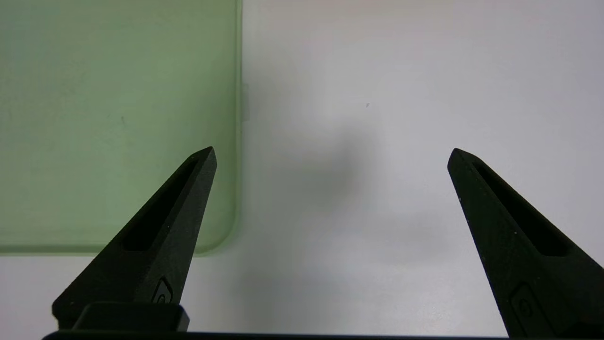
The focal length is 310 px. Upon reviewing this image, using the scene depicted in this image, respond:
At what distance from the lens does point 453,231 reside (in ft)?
0.76

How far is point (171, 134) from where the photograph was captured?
0.26 m

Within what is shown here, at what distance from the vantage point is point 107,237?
0.26 metres

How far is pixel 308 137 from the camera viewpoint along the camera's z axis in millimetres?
251

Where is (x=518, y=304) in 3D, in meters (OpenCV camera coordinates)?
(0.054, 0.033, 0.076)

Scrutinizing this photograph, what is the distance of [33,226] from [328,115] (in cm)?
27.3

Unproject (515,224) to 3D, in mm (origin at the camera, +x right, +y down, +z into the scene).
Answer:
(55, 14, 79)

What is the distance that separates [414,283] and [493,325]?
0.06 m

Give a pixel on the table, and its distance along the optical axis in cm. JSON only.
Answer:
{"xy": [377, 118], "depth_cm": 24.7}

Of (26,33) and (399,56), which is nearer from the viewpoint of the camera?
(399,56)

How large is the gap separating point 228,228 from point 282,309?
0.253 ft

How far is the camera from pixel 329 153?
0.814 feet

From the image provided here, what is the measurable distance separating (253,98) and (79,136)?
0.16 meters

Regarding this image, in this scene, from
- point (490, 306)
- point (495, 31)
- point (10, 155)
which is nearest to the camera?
point (490, 306)

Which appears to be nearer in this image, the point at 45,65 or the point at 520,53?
the point at 520,53

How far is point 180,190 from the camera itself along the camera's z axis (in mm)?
95

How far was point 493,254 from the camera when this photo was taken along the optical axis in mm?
88

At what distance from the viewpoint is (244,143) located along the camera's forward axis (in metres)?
0.26
